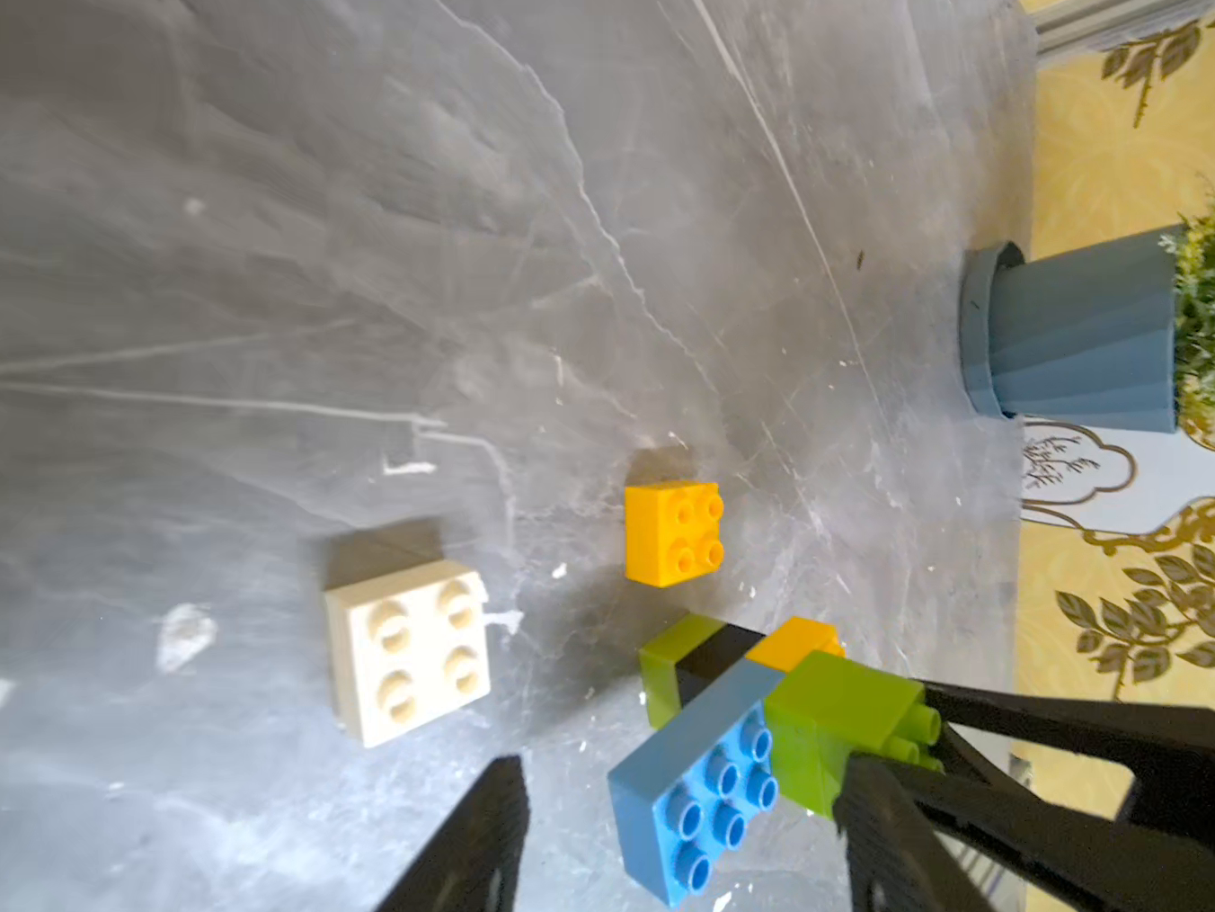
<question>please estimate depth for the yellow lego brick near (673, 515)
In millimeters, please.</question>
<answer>I'd say 205 millimeters.</answer>
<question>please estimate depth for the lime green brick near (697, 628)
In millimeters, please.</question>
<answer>I'd say 237 millimeters.</answer>
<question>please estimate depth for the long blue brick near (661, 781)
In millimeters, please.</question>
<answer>I'd say 160 millimeters.</answer>
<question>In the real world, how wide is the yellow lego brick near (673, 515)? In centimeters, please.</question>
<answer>Best guess: 3 centimeters.</answer>
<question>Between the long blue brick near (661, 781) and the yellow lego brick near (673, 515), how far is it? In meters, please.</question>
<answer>I get 0.08 meters.</answer>
